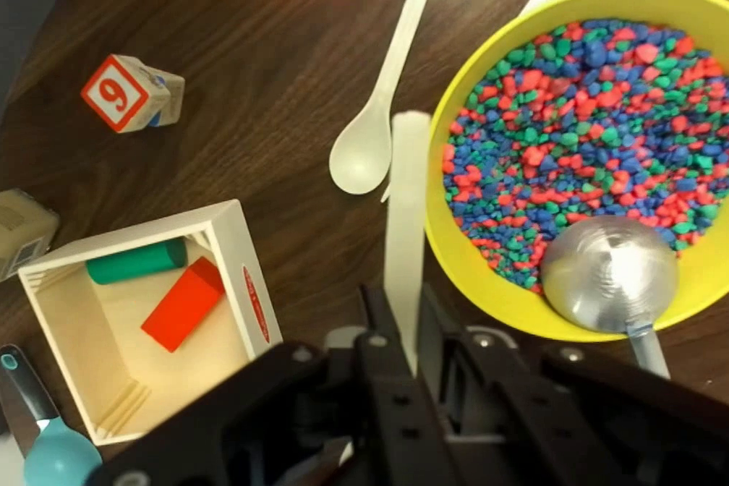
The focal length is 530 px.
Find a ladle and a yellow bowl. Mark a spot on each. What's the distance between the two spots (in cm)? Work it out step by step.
Ladle: pixel (609, 275), depth ~ 27.4 cm
Yellow bowl: pixel (504, 296), depth ~ 30.0 cm
Gap across the image ~ 4.6 cm
Depth gap = 30.0 - 27.4 = 2.6 cm
Distance = sqrt(gap across the image**2 + depth gap**2) = sqrt(4.6**2 + 2.6**2) = 5.3 cm
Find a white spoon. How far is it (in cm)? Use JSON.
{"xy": [406, 218], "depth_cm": 16.1}
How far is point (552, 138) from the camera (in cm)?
29.4
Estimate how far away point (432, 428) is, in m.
0.090
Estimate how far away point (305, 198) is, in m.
0.350
